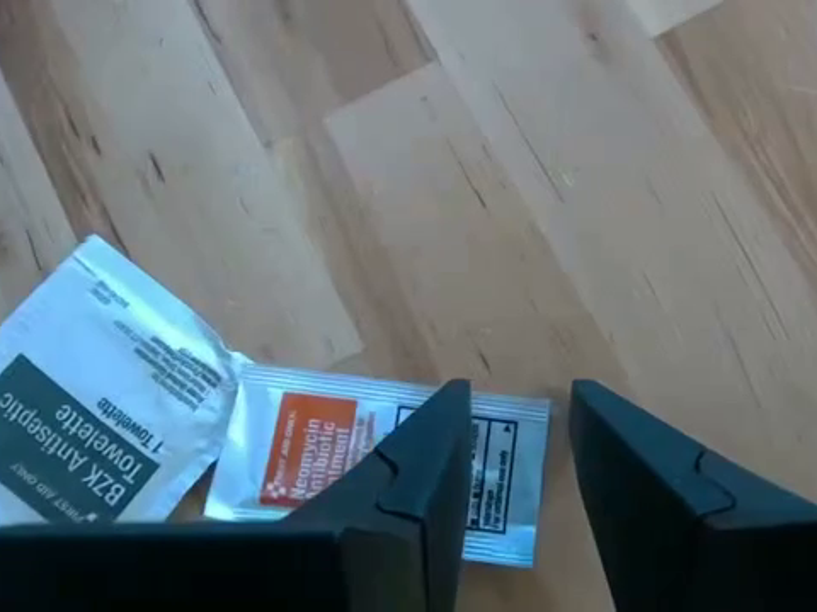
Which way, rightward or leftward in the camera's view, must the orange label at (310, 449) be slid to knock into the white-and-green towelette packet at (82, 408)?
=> leftward
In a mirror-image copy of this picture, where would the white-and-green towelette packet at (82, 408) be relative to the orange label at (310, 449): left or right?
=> right
